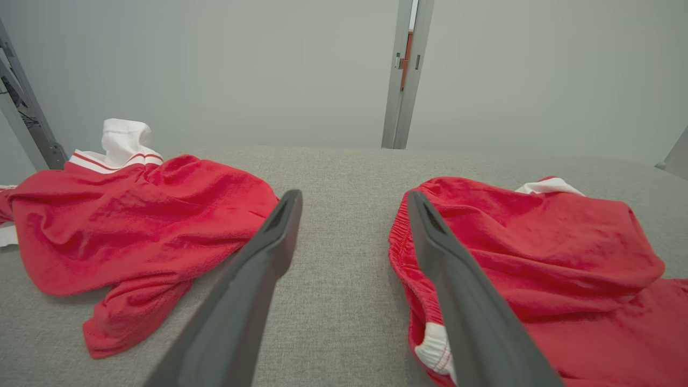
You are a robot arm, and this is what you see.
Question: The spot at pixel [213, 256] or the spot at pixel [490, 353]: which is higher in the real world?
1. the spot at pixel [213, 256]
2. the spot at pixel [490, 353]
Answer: 2.

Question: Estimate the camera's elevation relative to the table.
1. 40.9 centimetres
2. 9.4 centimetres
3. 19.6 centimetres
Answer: 3.

